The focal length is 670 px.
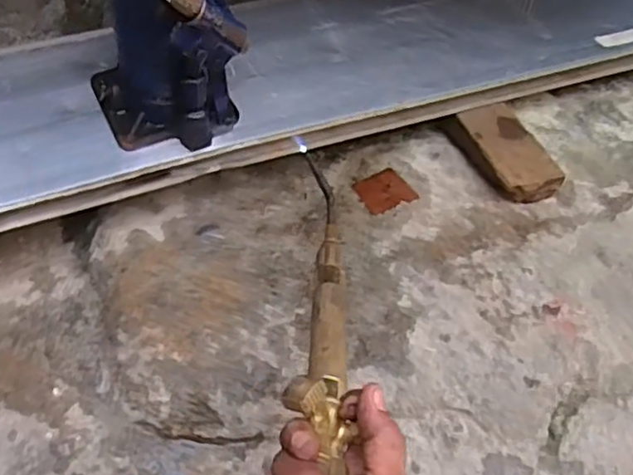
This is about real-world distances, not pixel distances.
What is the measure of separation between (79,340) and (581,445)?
467 millimetres

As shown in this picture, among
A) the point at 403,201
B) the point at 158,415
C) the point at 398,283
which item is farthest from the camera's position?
the point at 403,201

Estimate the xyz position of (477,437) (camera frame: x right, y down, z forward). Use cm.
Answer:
(13.6, 17.1, 62.1)

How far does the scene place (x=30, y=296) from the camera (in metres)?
0.67

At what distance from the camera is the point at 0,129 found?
1.995ft

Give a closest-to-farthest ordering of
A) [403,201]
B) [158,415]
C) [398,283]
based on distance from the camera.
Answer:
[158,415], [398,283], [403,201]

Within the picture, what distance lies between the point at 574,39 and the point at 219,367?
54.7 cm

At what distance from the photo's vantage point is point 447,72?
733 millimetres

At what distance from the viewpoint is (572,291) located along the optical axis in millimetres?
670

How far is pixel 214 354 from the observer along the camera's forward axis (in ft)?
2.00

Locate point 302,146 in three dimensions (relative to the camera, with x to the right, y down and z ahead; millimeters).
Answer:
(-17, -94, 679)

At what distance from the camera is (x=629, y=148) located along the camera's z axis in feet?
2.62

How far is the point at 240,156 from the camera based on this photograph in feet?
2.17

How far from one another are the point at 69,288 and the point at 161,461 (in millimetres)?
202

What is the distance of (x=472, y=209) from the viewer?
729mm

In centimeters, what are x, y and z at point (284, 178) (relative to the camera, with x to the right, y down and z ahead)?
(-3.8, -6.7, 73.6)

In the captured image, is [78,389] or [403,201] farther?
[403,201]

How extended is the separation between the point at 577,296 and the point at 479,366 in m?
0.12

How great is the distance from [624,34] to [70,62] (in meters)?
0.63

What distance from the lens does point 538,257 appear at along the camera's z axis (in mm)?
696

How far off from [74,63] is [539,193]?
0.51m

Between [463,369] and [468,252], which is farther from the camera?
[468,252]

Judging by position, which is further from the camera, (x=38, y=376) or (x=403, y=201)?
(x=403, y=201)
